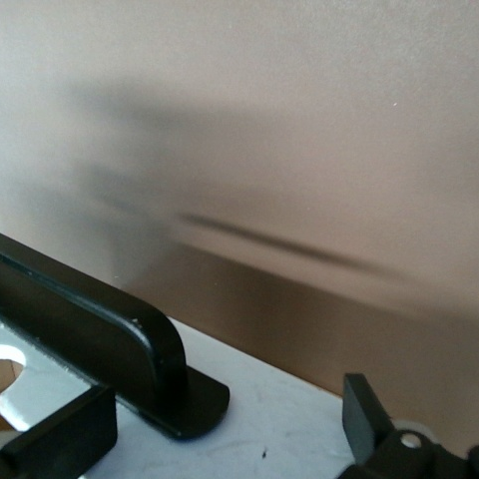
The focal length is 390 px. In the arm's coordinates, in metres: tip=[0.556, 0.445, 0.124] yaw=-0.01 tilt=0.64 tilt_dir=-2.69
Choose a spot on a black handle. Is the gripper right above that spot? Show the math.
Black handle: at (118, 339)
Spot straight below the gripper: (231, 381)
Gap right in the picture ≈ -0.055 m
Gap up in the picture ≈ 0.007 m
Picture right, in the arm's axes = (cos(yaw), sin(yaw)) = (cos(-0.01), sin(-0.01)) = (1.000, -0.010)
Picture up, in the arm's axes = (-sin(yaw), cos(yaw)) = (0.010, 1.000)
Move = gap right × picture right + gap up × picture up = -0.055 × (1.000, -0.010) + 0.007 × (0.010, 1.000) = (-0.055, 0.008) m
Target = tip + move = (0.556, 0.445) + (-0.055, 0.008) = (0.501, 0.453) m
Distance to move = √((-0.055)² + 0.008²) = 0.056 m
Lined up (within 0.02 m)? 0.056 ≥ 0.02, so no
